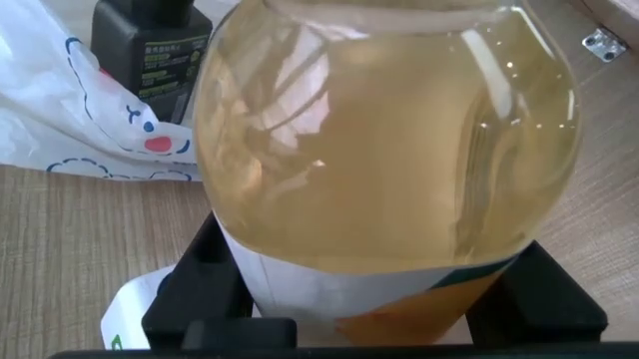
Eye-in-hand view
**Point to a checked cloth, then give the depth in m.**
no checked cloth in this image

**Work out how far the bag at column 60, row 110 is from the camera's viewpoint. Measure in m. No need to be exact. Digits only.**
0.18

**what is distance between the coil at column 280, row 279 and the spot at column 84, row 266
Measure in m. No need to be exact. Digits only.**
no coil in this image

